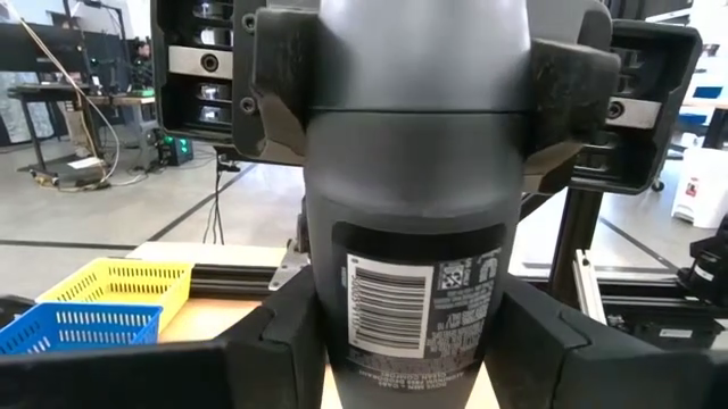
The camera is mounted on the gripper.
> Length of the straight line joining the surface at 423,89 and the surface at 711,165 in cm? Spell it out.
three hundred ninety-nine centimetres
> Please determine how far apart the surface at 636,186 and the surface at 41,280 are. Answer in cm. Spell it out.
two hundred seventy-eight centimetres
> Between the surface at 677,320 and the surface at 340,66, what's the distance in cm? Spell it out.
sixty-nine centimetres
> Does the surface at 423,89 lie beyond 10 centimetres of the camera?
nope
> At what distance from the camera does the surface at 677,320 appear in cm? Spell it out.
fifty-four centimetres
